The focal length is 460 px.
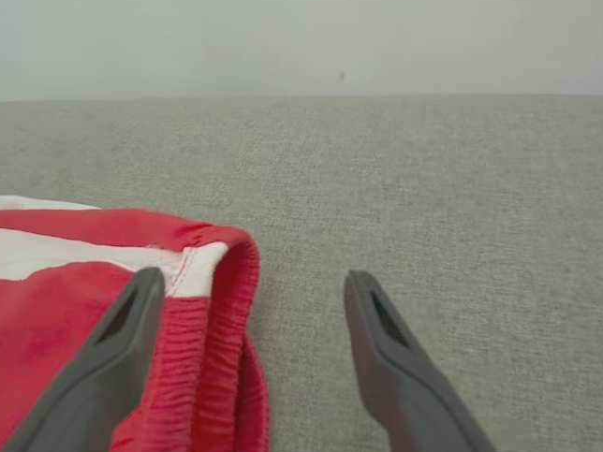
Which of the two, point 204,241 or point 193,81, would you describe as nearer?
point 204,241

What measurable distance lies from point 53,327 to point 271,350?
0.082 metres

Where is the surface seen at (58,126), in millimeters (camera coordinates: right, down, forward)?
(-188, -76, 337)

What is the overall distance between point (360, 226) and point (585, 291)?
0.094 meters

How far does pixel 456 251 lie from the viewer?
0.211m

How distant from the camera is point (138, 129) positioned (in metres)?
0.319

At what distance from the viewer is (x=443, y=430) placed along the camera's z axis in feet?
0.227

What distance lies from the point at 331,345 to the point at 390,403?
104 millimetres

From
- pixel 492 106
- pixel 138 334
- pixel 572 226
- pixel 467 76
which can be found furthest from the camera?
pixel 467 76

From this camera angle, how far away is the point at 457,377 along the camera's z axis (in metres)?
0.169

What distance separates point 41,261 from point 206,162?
122mm

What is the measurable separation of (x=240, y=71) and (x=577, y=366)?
0.518 metres

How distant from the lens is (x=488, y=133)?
28.8 centimetres

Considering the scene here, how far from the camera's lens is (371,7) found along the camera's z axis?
0.507 metres

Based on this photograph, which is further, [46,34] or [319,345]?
[46,34]

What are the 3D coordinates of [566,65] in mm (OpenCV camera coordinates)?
(284, -173, 513)

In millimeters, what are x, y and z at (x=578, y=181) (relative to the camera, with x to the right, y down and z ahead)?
(140, -23, 244)

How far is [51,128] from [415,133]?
0.877 ft

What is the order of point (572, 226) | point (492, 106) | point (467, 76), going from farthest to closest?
1. point (467, 76)
2. point (492, 106)
3. point (572, 226)

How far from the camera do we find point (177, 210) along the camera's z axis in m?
0.246

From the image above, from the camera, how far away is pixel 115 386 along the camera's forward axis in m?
0.076

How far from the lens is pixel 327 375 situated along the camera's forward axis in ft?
0.570

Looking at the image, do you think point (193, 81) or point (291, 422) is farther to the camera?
point (193, 81)
